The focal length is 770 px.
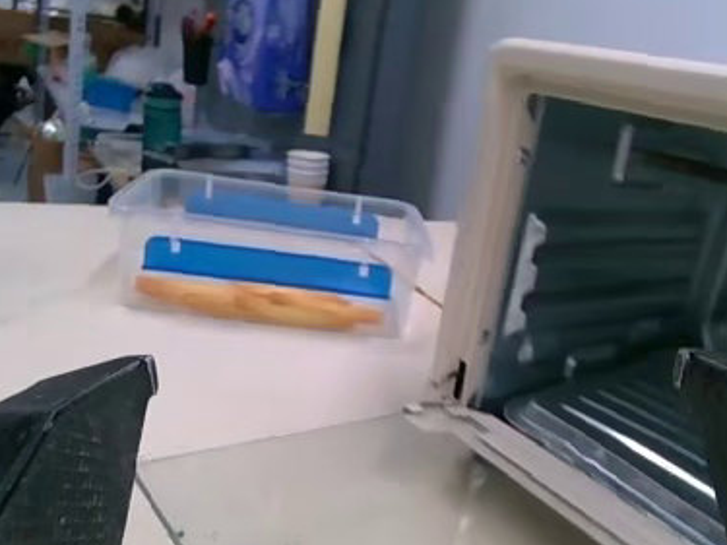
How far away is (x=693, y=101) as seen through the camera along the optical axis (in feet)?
0.792

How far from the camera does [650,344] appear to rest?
41.7 cm

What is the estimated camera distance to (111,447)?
0.284 feet

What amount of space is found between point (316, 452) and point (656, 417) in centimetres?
15.9

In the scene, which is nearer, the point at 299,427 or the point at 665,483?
the point at 665,483

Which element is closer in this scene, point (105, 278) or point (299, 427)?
point (299, 427)

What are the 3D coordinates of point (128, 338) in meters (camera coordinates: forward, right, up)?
(0.479, -0.146, -0.041)

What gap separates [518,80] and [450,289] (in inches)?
3.67

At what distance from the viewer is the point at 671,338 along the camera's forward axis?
16.88 inches

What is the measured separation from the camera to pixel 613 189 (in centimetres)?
35.1

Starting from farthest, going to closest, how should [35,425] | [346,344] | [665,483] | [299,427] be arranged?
[346,344]
[299,427]
[665,483]
[35,425]

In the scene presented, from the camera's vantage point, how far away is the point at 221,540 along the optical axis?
0.289 metres

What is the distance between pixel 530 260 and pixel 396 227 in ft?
0.949

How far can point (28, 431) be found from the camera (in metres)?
0.072

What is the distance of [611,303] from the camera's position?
380 millimetres

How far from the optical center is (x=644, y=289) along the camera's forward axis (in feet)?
1.306

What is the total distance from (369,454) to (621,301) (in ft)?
0.491

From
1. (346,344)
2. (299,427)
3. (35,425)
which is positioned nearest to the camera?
(35,425)

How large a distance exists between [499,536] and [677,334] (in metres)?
0.191

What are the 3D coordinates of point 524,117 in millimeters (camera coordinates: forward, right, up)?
(307, 64, 62)

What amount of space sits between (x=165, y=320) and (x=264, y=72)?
795mm

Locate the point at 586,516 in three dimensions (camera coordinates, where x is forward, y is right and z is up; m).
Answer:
(0.272, 0.082, -0.090)
